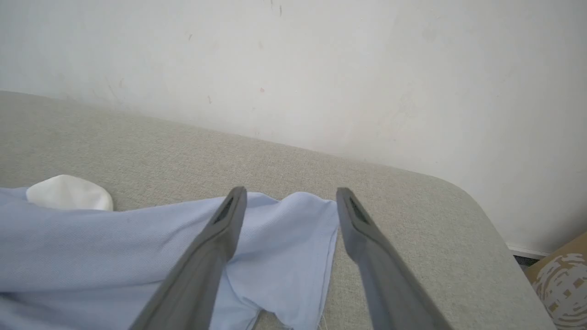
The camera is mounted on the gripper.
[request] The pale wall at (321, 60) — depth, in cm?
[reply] 44.0
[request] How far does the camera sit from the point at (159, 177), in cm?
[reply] 29.5
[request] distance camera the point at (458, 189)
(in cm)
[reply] 42.1
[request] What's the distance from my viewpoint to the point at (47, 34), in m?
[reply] 0.491
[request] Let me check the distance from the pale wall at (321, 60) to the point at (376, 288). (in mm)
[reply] 446
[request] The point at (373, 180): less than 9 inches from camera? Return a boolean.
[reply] false
